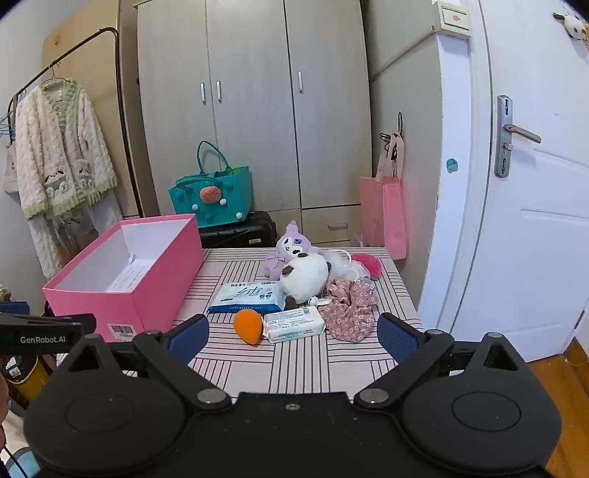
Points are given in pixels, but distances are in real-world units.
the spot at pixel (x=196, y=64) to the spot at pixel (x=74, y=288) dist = 104.0 cm.
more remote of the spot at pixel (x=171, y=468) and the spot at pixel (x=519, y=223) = The spot at pixel (x=519, y=223).
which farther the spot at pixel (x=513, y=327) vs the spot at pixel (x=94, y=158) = The spot at pixel (x=94, y=158).
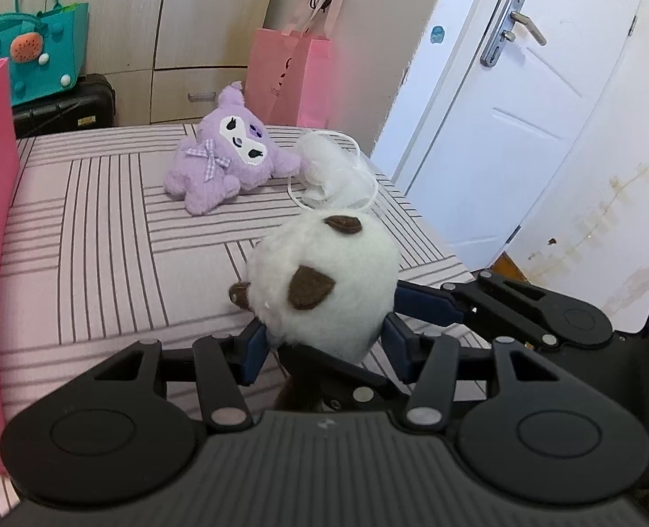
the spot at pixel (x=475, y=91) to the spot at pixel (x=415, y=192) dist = 28.2 cm.
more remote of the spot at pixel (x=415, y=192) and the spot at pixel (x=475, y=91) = The spot at pixel (x=415, y=192).
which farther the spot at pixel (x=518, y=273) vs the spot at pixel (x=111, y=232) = The spot at pixel (x=518, y=273).
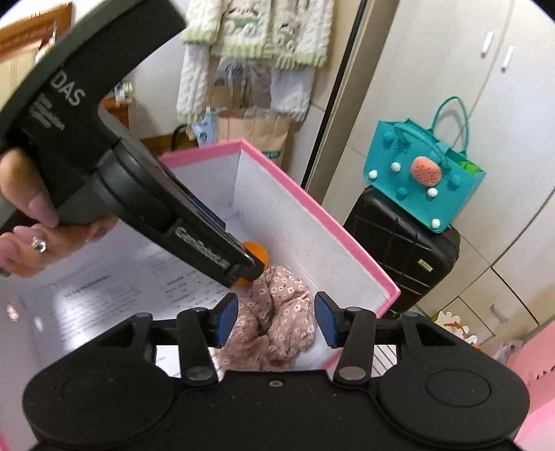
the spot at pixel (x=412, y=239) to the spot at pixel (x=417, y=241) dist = 1.5 cm.
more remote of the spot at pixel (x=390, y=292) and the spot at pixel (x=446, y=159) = The spot at pixel (x=446, y=159).
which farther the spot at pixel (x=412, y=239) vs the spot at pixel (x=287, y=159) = The spot at pixel (x=287, y=159).
